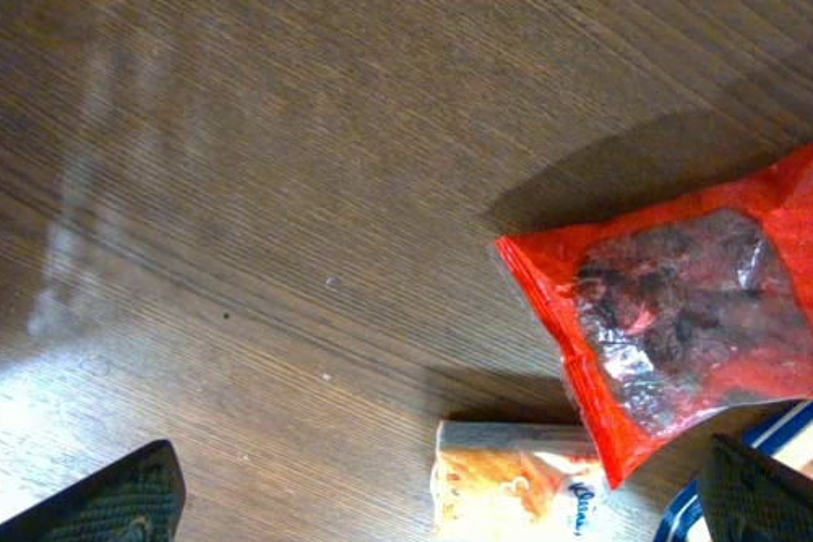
**sideways offset the packet at column 516, row 484 vs gripper
Use a full sentence.**
Taken left-right from the claw, the packet at column 516, row 484 is located 1.2 inches to the right.

**Tell me whether the jaws would still fall short of the packet at column 516, row 484 once pushed 5 inches along their axis.**
no

**which way in the cam pic up or down so the jaws face the packet at column 516, row 484
Use a full sentence.**
Pointing the TCP at the packet at column 516, row 484 means moving it in the image down.

